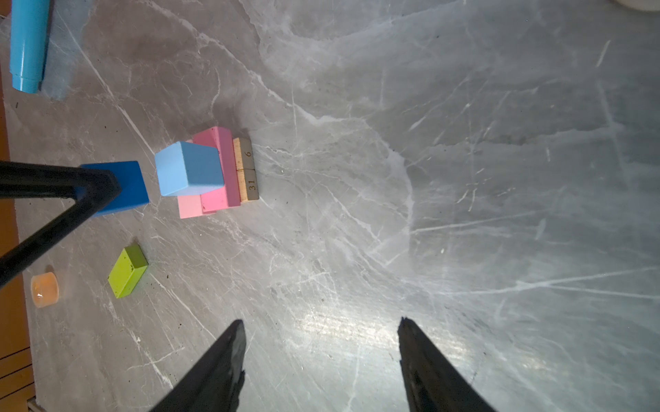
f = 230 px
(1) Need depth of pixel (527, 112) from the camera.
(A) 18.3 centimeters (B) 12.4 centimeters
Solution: B
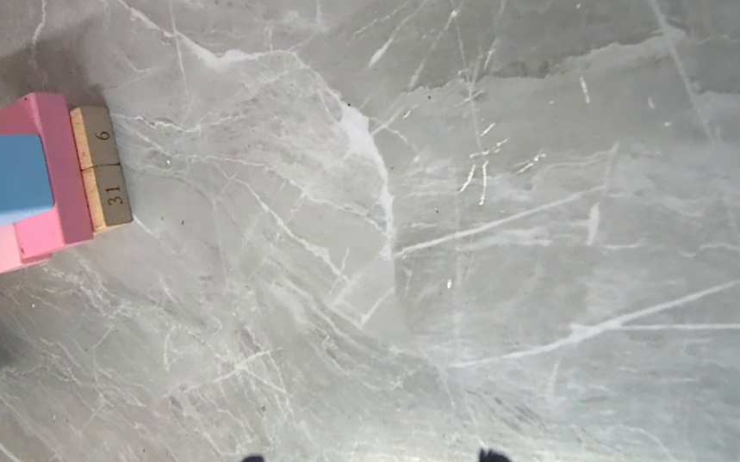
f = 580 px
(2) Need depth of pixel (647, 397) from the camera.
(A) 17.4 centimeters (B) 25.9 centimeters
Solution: A
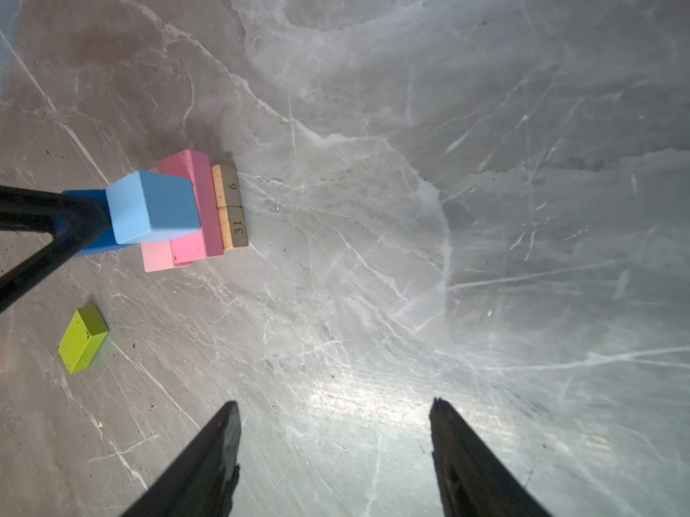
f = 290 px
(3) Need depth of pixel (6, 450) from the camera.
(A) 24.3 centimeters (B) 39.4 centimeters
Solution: B
